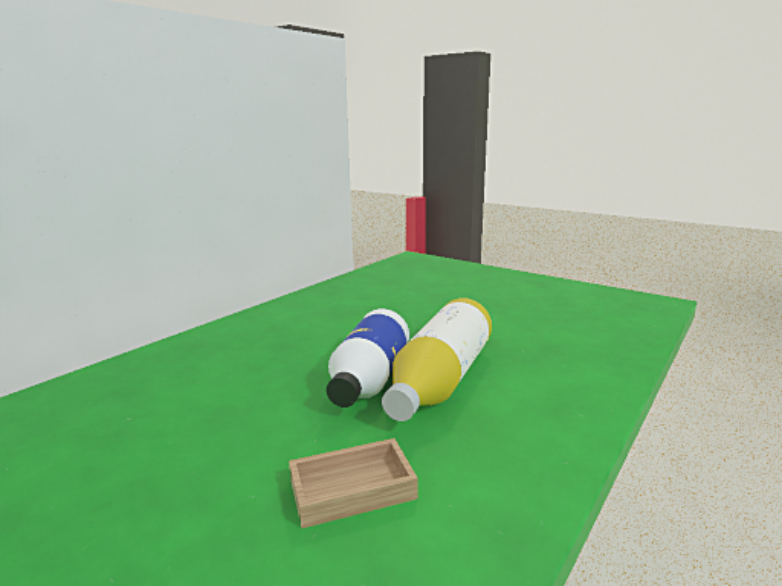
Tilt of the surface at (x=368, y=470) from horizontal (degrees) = 1
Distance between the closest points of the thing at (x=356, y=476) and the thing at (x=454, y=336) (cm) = 2.6
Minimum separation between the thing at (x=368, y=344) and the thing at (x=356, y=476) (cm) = 5.8
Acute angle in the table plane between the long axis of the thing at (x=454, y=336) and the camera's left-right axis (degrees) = 65
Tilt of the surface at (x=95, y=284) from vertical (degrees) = 0
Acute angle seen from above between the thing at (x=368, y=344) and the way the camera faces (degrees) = 16
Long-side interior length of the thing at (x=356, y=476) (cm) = 7.6
